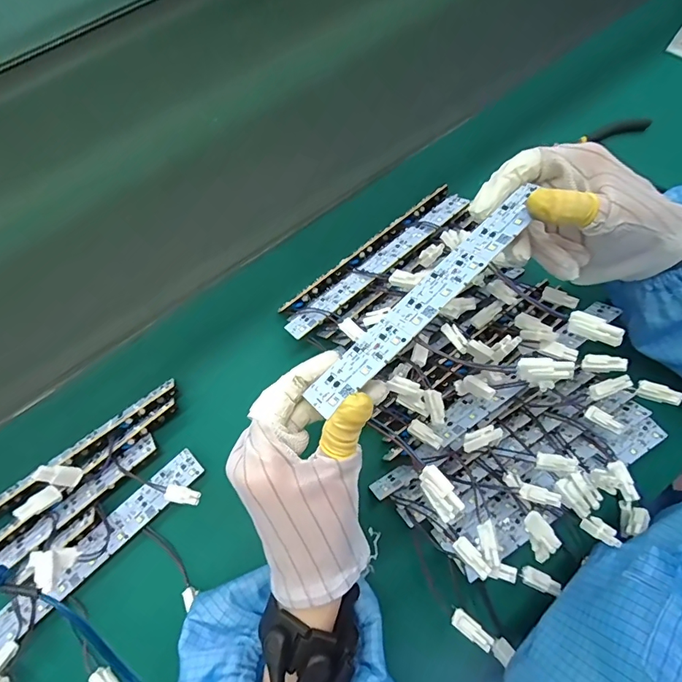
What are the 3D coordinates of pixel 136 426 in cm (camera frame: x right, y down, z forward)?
(-15.8, 6.6, 33.8)

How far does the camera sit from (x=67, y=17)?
2.065ft

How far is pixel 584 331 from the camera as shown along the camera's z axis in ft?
0.70

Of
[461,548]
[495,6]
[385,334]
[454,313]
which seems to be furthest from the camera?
[495,6]

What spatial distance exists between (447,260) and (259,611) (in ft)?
0.80

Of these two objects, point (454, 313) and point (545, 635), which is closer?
point (545, 635)

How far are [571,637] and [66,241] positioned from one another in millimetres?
570

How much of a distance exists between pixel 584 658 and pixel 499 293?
0.23 meters

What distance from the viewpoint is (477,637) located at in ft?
0.90

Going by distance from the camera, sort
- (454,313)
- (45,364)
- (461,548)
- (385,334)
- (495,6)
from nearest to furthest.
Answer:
(385,334) → (461,548) → (454,313) → (45,364) → (495,6)

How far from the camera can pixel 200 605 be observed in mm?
268

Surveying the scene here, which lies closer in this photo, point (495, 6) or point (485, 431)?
point (485, 431)

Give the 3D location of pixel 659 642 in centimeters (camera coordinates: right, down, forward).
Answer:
(12.8, 12.1, 17.5)

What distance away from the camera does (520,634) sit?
307mm

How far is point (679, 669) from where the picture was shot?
0.555 feet

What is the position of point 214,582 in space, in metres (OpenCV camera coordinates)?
(-0.093, 0.176, 0.318)

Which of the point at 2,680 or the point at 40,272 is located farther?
the point at 40,272

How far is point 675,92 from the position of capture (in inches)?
20.99

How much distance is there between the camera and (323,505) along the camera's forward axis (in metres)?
0.23

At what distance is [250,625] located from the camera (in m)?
0.27

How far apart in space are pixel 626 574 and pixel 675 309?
0.573 ft

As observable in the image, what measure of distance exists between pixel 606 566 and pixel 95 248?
1.813ft

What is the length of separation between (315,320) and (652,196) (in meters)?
0.24
